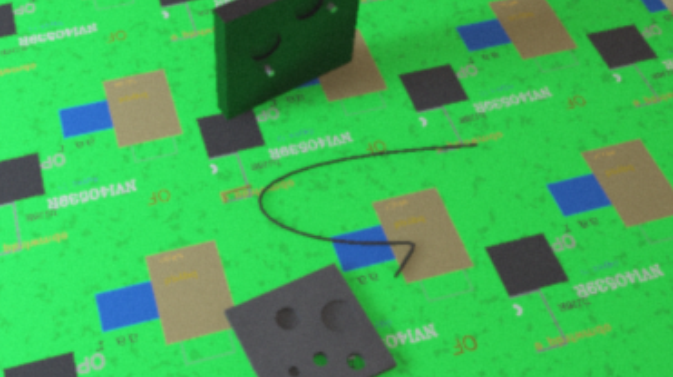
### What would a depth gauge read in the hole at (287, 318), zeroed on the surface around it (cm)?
0.7 centimetres

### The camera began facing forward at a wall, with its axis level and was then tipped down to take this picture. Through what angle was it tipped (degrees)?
55 degrees

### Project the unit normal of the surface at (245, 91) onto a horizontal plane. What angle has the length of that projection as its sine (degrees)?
90 degrees

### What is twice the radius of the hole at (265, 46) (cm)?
4.1 centimetres

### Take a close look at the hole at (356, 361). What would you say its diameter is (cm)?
1.9 centimetres

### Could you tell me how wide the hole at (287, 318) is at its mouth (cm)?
2.5 centimetres

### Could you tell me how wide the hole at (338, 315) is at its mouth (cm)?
3.6 centimetres

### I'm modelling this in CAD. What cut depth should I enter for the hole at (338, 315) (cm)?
0.5 centimetres

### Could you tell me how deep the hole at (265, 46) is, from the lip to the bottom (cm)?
0.5 centimetres

